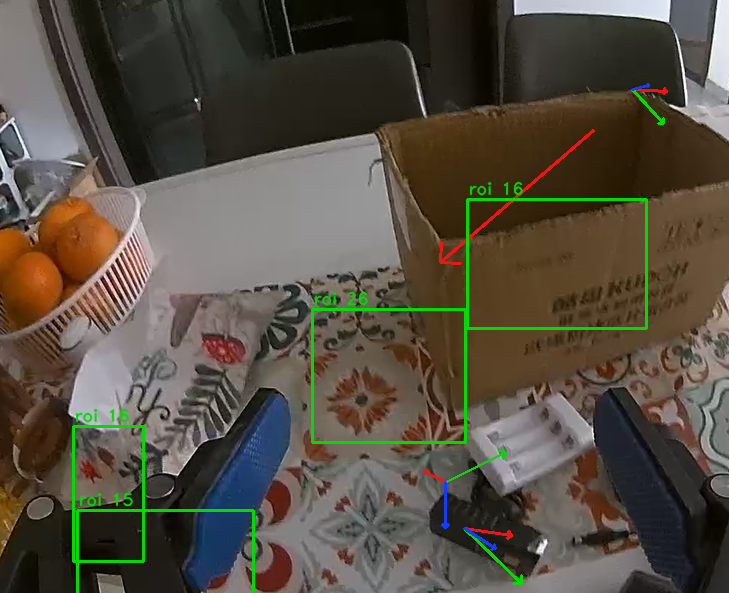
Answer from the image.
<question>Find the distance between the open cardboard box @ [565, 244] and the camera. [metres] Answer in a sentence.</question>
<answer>I'd estimate 0.214 m.</answer>
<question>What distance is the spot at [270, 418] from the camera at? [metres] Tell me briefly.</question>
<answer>Somewhere near 0.113 m.</answer>
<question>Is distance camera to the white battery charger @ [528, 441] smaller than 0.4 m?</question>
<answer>Yes</answer>
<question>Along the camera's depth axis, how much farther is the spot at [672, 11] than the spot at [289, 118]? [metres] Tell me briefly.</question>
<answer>Something like 1.841 m.</answer>
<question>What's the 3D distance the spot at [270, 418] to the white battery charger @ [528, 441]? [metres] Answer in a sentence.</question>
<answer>My estimate is 0.212 m.</answer>
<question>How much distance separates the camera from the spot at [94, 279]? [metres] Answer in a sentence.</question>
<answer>It's about 0.395 m away.</answer>
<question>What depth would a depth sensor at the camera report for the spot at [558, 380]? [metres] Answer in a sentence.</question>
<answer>The depth is 0.312 m.</answer>
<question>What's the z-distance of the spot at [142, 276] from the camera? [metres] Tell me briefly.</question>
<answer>Somewhere near 0.476 m.</answer>
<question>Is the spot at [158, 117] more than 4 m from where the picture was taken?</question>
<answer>No</answer>
